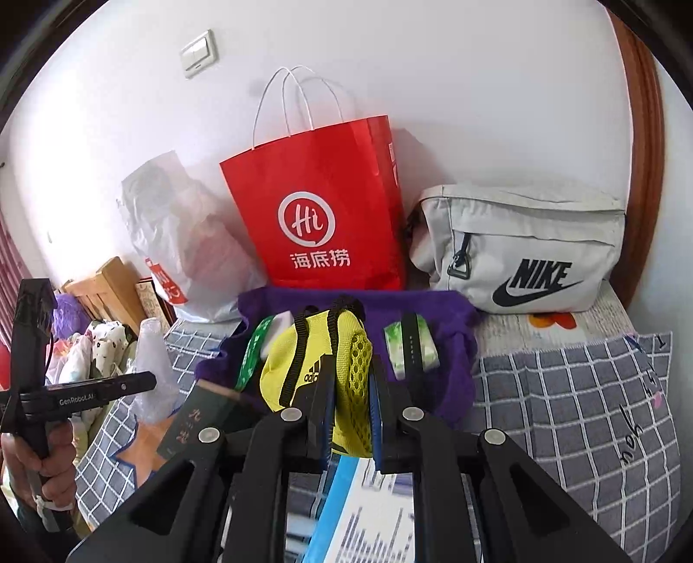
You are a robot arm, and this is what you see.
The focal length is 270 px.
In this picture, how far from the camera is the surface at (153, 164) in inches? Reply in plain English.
I'd estimate 10.8 inches.
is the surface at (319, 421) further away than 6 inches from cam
No
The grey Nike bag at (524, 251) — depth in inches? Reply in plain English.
It's roughly 11.2 inches from the lens.
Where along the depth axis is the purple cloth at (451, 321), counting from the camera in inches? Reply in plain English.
Close to 12.6 inches.
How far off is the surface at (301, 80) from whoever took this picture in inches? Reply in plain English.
Somewhere near 12.7 inches.
